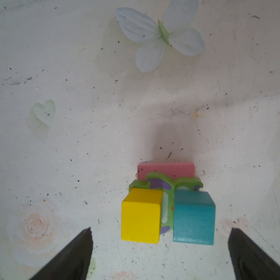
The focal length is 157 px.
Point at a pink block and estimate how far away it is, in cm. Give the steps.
Pixel: (166, 169)
Opposite edges: (137, 171), (195, 170)
Apparent size = √((195 - 137)² + (171 - 170)²) = 58 px
Real size ≈ 6.0 cm
Depth = focal length × real size / apparent size = 157 × 6.0 / 58 = 16.2 cm
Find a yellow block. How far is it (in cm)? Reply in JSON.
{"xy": [141, 215], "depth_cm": 11.9}
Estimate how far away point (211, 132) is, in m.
0.200
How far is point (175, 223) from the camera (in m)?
0.118
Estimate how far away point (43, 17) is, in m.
0.210
